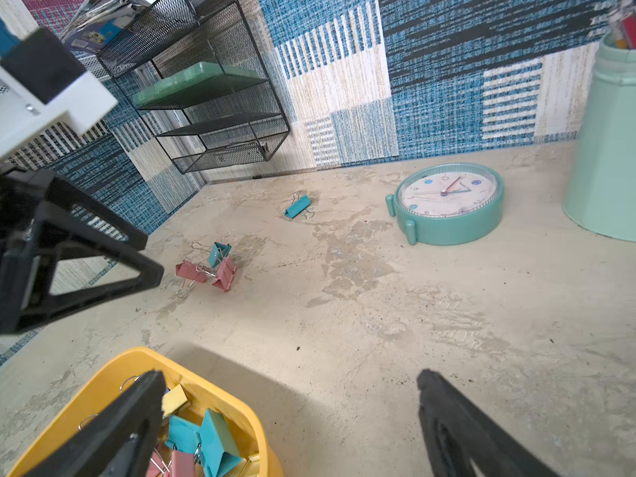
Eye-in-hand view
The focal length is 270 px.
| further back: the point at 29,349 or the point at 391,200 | the point at 29,349 |
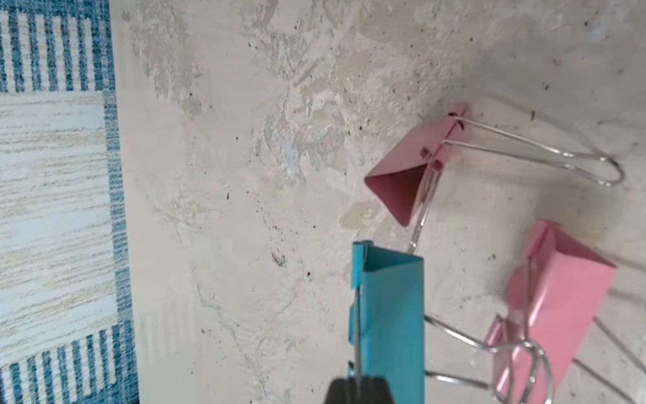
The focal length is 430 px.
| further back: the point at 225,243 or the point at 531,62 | the point at 225,243 |
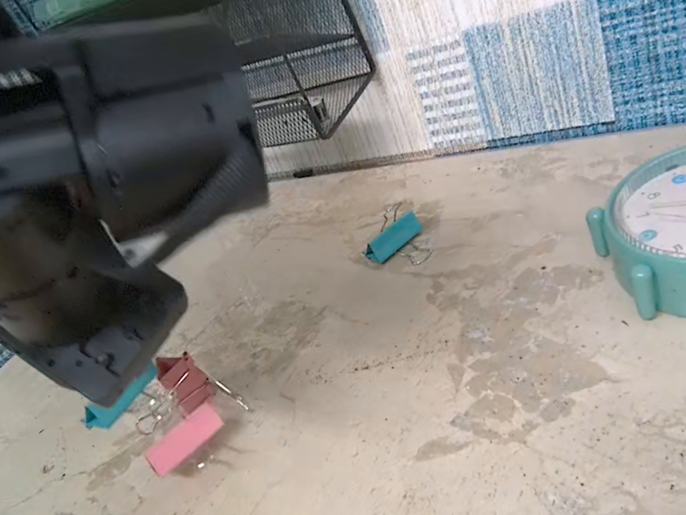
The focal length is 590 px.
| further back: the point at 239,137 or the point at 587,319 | the point at 587,319 |
